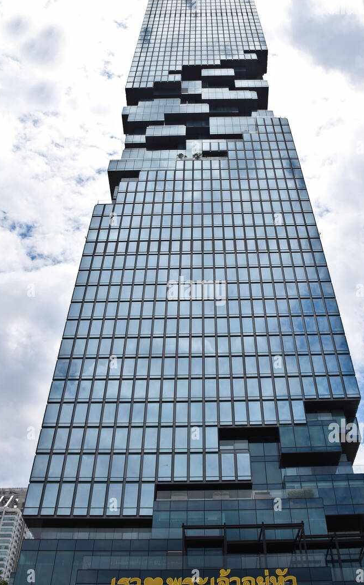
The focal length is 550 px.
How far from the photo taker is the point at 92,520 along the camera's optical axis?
53.2 meters

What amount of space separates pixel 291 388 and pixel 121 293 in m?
27.4

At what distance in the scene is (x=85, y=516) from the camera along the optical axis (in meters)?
53.2

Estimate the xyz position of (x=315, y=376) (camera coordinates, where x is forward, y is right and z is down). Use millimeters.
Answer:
(65593, 16118, 10121)

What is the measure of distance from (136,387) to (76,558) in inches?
820

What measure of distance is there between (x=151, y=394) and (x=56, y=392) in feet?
37.3

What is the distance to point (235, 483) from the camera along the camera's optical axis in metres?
55.4

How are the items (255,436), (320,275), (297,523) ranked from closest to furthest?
(297,523)
(255,436)
(320,275)

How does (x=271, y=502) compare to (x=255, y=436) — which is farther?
(x=255, y=436)

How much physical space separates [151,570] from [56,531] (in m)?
13.6

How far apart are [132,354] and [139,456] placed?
14.7 meters

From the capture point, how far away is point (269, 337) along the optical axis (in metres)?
70.0

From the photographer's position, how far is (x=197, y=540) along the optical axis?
5016 cm

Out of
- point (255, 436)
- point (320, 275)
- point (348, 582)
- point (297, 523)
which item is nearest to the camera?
point (348, 582)

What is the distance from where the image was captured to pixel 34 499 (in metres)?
55.0

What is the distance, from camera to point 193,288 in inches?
3050

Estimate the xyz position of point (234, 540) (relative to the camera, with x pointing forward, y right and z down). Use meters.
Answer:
(49.27, 4.79, 22.73)

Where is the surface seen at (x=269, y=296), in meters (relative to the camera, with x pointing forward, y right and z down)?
(75.51, 12.06, 0.53)

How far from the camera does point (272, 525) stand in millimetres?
49582

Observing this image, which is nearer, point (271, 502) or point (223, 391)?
point (271, 502)

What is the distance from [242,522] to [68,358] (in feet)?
99.2

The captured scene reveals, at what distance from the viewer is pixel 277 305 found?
244 feet

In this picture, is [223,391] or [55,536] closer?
[55,536]
